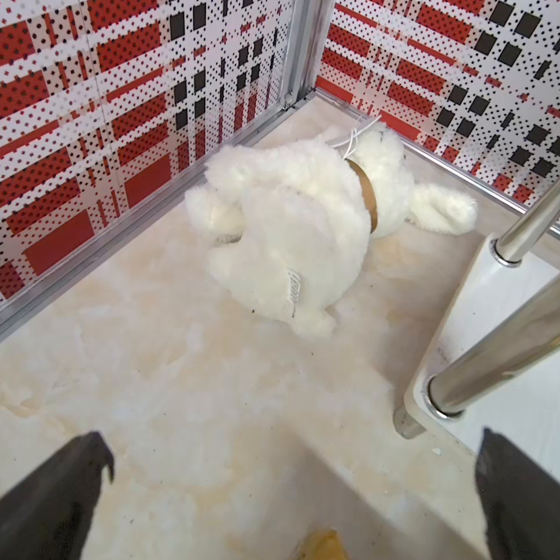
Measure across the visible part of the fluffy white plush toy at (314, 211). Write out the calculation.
Real span ≈ 21.0 cm
Endpoints: (219, 282), (403, 147)
Span in pixels = √((403 - 219)² + (282 - 147)²) = 228 px
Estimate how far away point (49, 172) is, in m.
0.340
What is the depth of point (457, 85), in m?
0.519
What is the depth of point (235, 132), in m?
0.565
